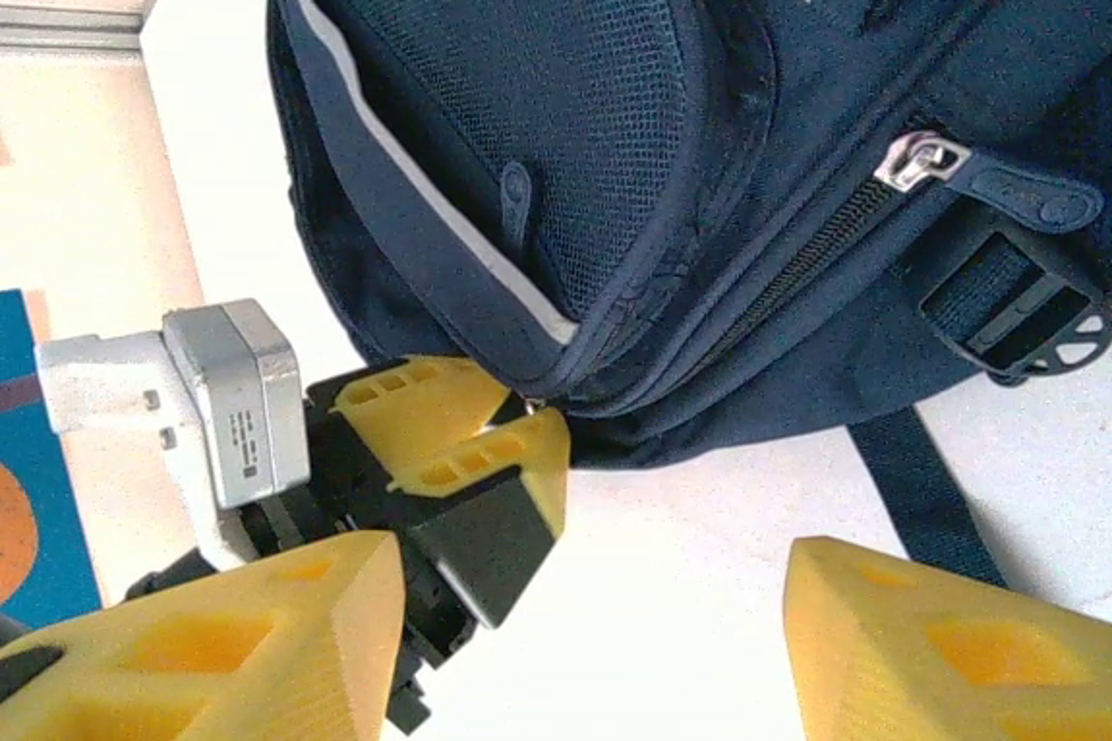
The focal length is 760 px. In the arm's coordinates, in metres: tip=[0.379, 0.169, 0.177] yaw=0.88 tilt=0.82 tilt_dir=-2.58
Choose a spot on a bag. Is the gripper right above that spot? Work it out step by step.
Bag: at (608, 124)
Where the gripper would land: (1023, 325)
Error right in the picture ≈ -0.066 m
Error up in the picture ≈ 0.052 m
Picture right, in the arm's axes = (cos(yaw), sin(yaw)) = (cos(0.88), sin(0.88)) = (0.637, 0.771)
Picture up, in the arm's axes = (-sin(yaw), cos(yaw)) = (-0.771, 0.637)
Move = error right · picture right + error up · picture up = -0.066 · (0.637, 0.771) + 0.052 · (-0.771, 0.637) = (-0.082, -0.018) m
Target = tip + move = (0.379, 0.169) + (-0.082, -0.018) = (0.297, 0.151) m
Length of the move = √((-0.082)² + (-0.018)²) = 0.084 m
Lined up (within 0.02 m)? 0.084 ≥ 0.02, so no
